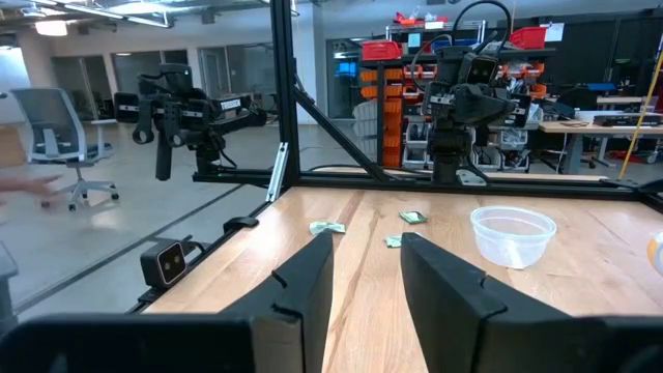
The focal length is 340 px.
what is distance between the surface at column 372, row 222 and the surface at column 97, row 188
Around 373.6cm.
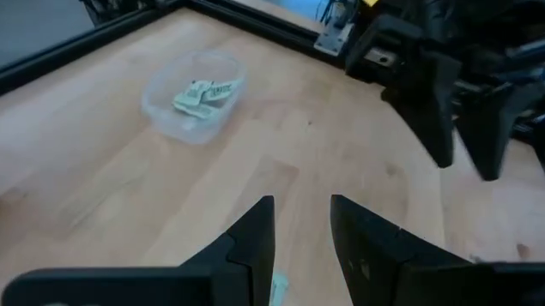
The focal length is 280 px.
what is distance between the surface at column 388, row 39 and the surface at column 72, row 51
Around 40.4cm.
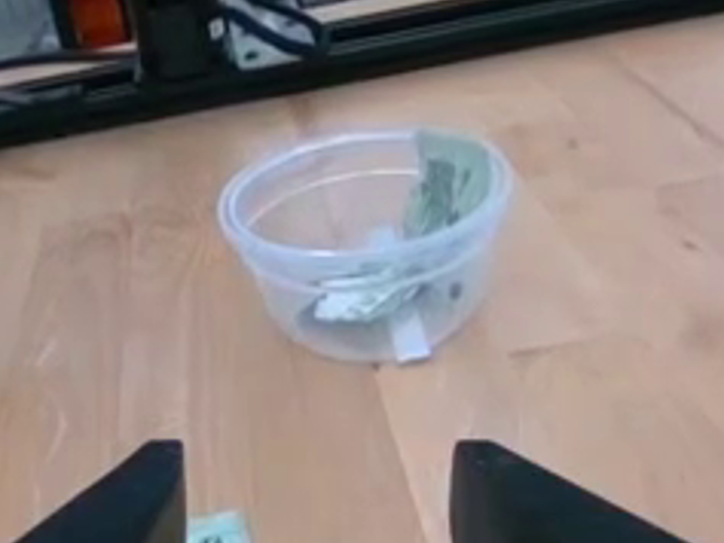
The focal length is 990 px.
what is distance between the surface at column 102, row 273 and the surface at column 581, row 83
Around 28.7cm.
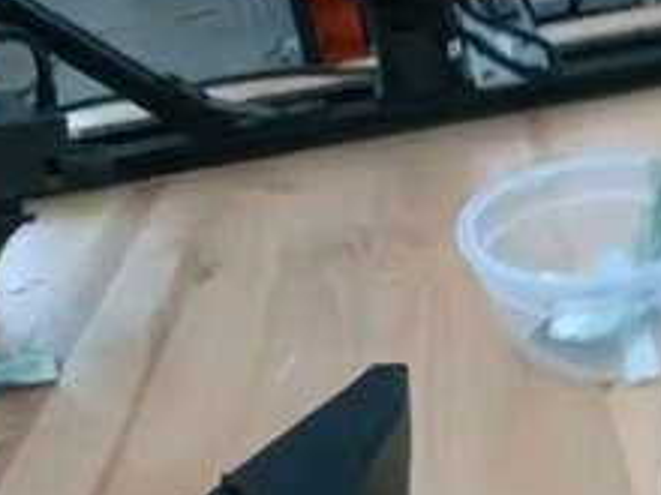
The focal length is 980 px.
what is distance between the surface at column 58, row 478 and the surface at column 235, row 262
Around 16.6cm.
